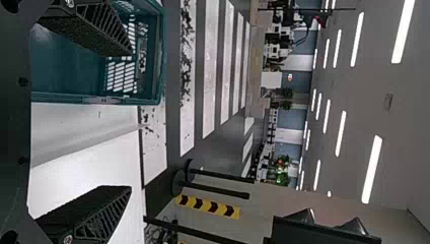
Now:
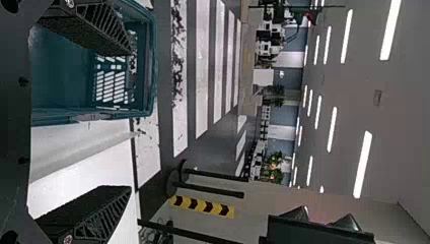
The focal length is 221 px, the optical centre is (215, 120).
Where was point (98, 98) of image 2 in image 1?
[109, 87]
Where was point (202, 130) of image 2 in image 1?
[209, 130]
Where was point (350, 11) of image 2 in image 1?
[361, 14]
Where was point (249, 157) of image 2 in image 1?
[256, 159]
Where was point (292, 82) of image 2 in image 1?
[301, 86]
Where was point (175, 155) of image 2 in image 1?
[182, 154]
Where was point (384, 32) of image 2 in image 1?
[396, 34]
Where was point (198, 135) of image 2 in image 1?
[205, 135]
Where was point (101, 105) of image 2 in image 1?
[112, 94]
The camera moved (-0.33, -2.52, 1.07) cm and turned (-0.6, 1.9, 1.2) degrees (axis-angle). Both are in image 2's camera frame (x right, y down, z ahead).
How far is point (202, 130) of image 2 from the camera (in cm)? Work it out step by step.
Same point in image 1: (209, 130)
Lens distortion: small
Without the rotation = (209, 130) rotated by (0.6, -1.9, -1.2) degrees = (202, 128)
Parallax in y = 128 − 130 = -2 px, too small to triangulate
Depth by eye ≈ 364.3 cm
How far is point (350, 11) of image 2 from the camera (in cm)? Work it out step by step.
Same point in image 1: (361, 14)
Lens distortion: small
Without the rotation = (361, 14) rotated by (0.6, -1.9, -1.2) degrees = (349, 10)
Parallax in x = 349 − 350 = -1 px, too small to triangulate
Depth by eye ≈ 528.2 cm
